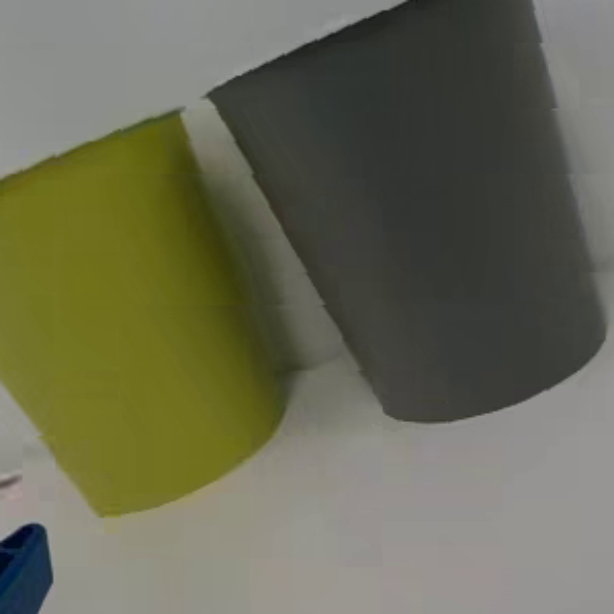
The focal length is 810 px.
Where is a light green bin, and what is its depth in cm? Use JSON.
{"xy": [117, 326], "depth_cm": 48.8}
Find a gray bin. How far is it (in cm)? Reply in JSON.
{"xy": [443, 201], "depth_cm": 42.2}
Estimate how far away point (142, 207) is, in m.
0.483
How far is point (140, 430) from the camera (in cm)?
50.9
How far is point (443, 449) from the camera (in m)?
0.453
